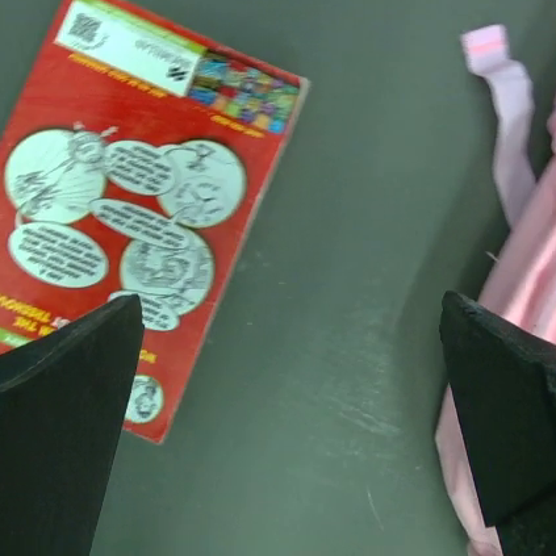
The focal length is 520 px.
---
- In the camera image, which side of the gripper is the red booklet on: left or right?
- Left
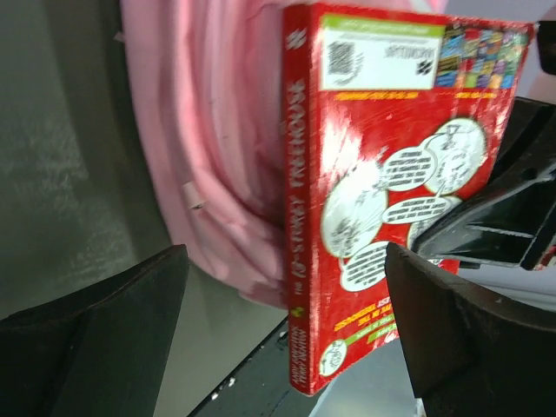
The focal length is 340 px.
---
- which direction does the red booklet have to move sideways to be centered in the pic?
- Left
